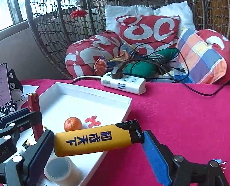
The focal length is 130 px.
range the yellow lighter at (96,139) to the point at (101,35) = 633 millimeters
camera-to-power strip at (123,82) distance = 373 millimeters
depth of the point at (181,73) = 462 millimeters
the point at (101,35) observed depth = 644 millimeters
